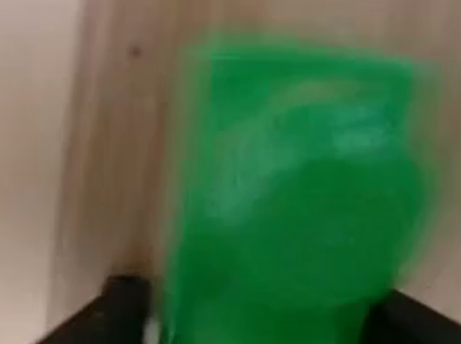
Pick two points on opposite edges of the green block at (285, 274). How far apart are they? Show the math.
Real size ≈ 3.3 cm
Opposite edges: (168, 260), (389, 288)
Size in the image = √((389 − 168)² + (288 − 260)²) = 223 px
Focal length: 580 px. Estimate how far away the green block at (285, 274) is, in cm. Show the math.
Depth = focal length × real size ÷ size in the image = 580 × 3.3 ÷ 223 = 8.6 cm
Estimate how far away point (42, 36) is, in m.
0.091
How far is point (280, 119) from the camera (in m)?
0.078
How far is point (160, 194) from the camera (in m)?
0.101
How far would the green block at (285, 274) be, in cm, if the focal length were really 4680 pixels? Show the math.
Depth = focal length × real size ÷ size in the image = 4680 × 3.3 ÷ 223 = 69.3 cm
